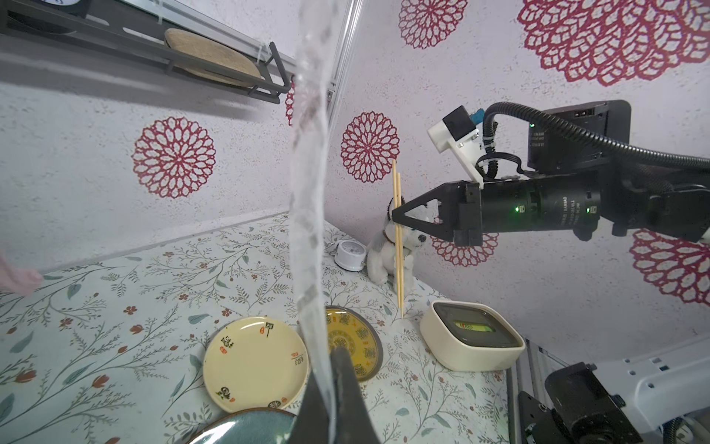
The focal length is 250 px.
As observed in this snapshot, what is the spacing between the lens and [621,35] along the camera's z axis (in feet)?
1.590

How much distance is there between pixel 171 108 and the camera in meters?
0.484

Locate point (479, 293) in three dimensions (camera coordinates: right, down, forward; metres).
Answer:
(0.402, 0.199, 0.705)

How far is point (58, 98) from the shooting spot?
359mm

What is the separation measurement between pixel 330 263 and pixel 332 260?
0.017 metres

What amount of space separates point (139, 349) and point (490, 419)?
0.567 metres

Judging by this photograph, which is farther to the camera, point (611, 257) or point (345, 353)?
point (611, 257)

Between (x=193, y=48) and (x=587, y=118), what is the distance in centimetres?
50.1

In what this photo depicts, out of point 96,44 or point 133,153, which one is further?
point 133,153

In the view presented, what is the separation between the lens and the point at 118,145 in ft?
1.436

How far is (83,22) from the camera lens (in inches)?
10.65

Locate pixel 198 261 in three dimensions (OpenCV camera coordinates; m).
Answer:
(-0.291, 0.082, 0.523)

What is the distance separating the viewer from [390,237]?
645 mm

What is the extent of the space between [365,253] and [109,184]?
56.8 cm

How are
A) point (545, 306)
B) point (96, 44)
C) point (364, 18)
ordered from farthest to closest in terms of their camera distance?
point (364, 18) → point (545, 306) → point (96, 44)

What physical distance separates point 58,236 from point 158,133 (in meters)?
0.232

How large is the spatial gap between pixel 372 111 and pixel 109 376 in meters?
0.802

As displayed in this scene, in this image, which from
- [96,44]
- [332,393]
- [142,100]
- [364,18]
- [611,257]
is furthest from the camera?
[364,18]

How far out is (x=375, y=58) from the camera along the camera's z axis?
2.486 ft

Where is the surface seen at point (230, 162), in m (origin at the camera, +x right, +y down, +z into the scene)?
(-0.272, -0.136, 0.634)

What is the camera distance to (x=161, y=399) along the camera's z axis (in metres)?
0.307

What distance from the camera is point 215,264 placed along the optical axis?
0.532 meters

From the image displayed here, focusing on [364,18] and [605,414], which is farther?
[364,18]
